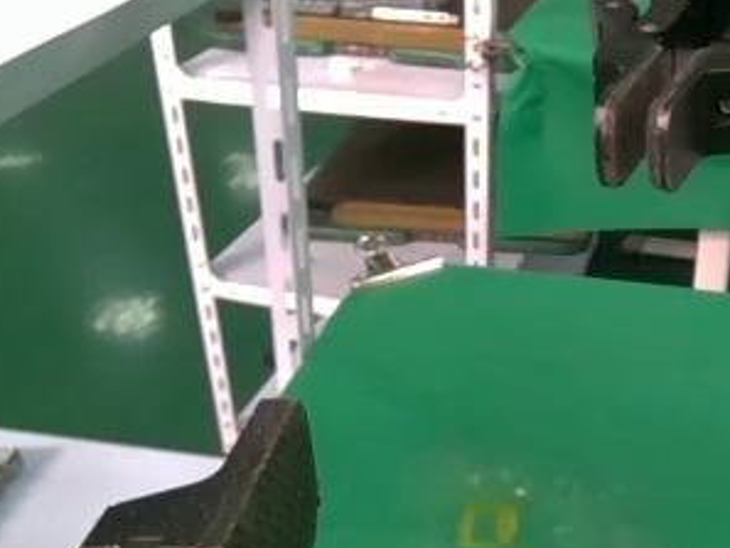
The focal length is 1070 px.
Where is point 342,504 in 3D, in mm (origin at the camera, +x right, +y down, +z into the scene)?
(-11, 130, 605)

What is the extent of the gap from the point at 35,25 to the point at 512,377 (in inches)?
13.96

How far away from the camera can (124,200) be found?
2991mm

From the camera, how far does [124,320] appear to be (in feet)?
8.090

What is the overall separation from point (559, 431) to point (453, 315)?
0.153 metres

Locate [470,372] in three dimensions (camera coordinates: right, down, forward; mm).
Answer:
(72, 66, 710)

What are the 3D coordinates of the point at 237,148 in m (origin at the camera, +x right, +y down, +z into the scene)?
(-0.336, -0.344, 3.151)

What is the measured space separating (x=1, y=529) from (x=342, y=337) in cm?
27.2

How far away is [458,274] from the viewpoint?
82.9 centimetres

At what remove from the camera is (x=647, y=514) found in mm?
575

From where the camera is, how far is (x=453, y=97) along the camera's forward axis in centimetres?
159.7

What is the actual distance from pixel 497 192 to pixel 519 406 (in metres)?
0.972

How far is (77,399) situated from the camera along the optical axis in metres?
2.222

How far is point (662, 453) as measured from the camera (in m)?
0.623

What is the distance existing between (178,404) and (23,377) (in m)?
0.336

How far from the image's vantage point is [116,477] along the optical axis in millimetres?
828

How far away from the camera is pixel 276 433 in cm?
14.7
